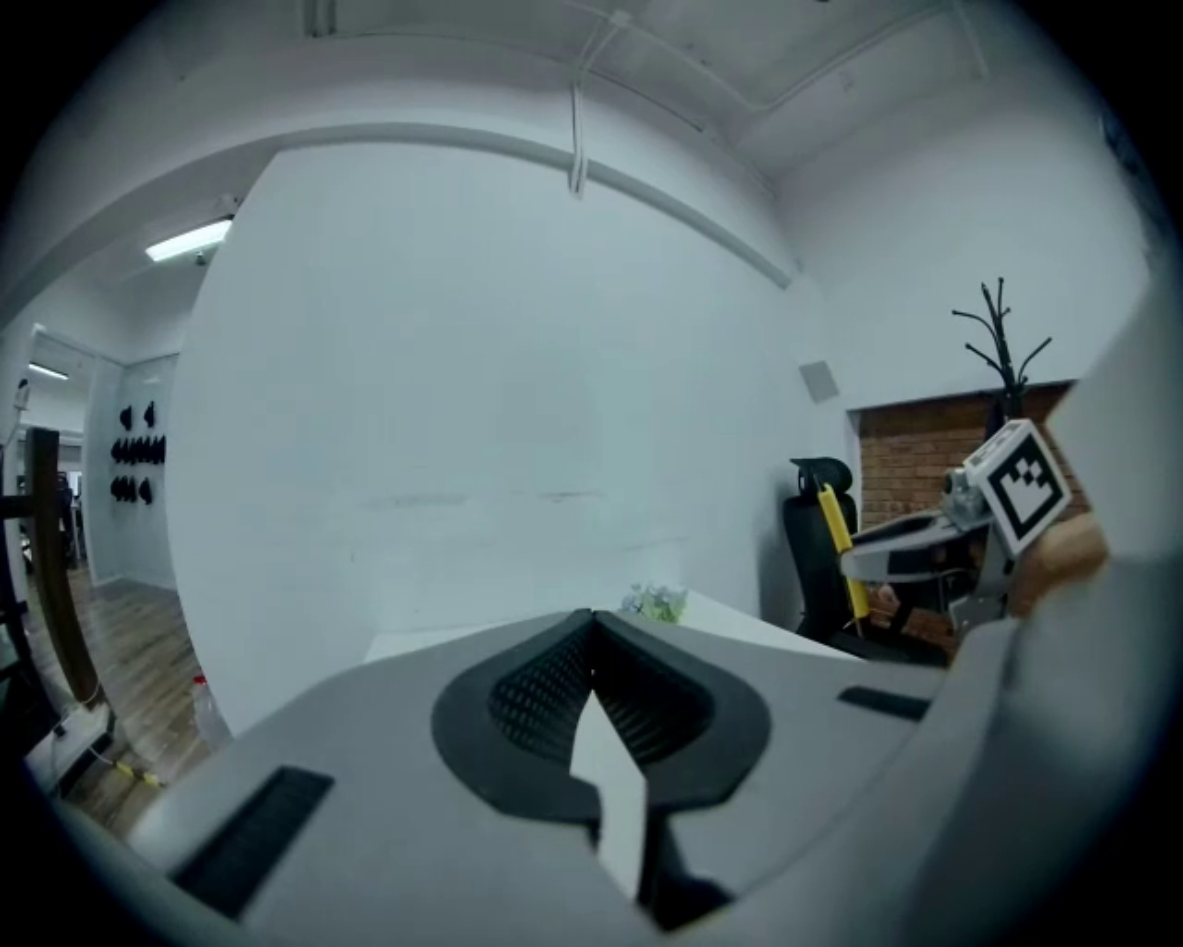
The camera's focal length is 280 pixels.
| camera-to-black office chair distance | 79.3 centimeters. |
